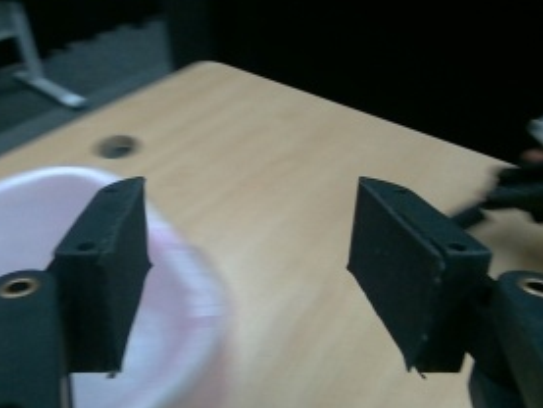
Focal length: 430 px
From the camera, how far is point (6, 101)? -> Approximately 1814 mm.
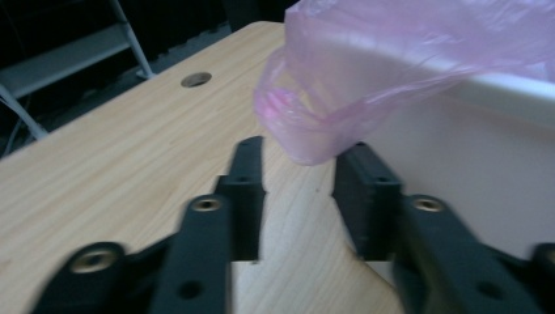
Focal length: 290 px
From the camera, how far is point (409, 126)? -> Approximately 113 mm.
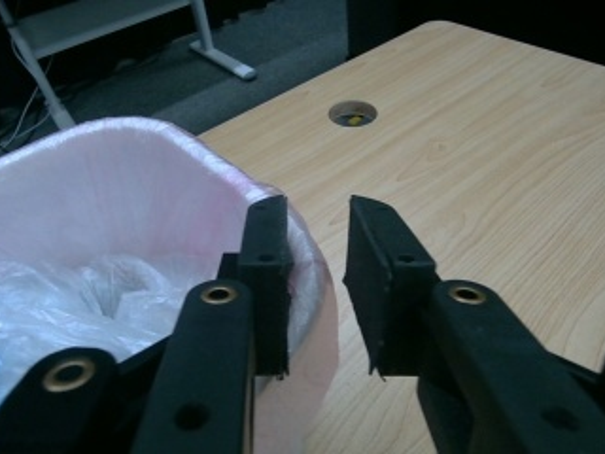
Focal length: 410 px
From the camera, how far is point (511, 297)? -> Approximately 270 mm.
